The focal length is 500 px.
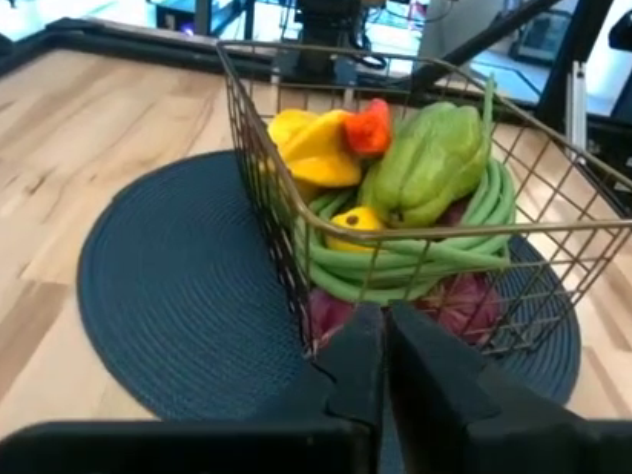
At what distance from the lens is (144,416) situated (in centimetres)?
26.2

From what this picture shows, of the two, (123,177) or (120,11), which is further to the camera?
(120,11)

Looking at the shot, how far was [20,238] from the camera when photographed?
1.190 ft

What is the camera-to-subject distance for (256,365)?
0.979ft

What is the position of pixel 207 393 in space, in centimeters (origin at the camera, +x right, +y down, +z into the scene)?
(-6.0, 8.7, 27.7)

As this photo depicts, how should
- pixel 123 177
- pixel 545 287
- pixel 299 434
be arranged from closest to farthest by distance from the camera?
pixel 299 434
pixel 545 287
pixel 123 177

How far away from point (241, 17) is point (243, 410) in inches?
129.18

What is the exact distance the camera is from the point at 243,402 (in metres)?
0.276

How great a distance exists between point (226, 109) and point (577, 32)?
499 millimetres

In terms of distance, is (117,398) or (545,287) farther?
(545,287)

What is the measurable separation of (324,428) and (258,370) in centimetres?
27.1

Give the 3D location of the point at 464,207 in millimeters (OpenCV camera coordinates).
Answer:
(92, -18, 303)

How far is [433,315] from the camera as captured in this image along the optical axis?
0.894ft

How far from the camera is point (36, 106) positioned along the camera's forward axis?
54.5cm

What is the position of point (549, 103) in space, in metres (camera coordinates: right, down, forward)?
(0.356, -0.203, 0.738)

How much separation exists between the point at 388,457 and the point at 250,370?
0.303ft

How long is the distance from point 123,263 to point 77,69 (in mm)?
418

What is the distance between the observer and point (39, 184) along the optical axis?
423 mm

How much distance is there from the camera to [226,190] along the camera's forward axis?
458 mm

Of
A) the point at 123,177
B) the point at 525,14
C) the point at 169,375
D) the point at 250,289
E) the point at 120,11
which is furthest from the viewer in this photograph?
the point at 120,11

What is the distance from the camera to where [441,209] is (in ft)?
0.931

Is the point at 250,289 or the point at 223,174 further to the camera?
the point at 223,174

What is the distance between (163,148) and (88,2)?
4287mm
